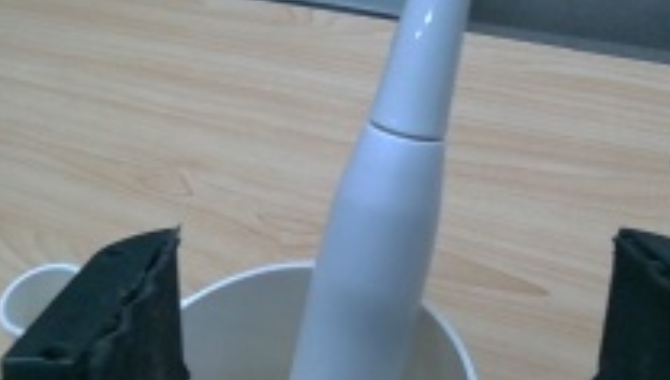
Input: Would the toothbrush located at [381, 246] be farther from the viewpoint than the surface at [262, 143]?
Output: Nope
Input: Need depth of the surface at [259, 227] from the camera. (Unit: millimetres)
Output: 320 millimetres
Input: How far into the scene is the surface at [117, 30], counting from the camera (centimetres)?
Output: 47.1 centimetres
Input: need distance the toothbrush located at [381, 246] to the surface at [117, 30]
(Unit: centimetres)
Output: 38.7 centimetres
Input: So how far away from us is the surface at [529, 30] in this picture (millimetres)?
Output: 1516 millimetres
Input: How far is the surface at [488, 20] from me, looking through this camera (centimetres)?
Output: 155.1 centimetres
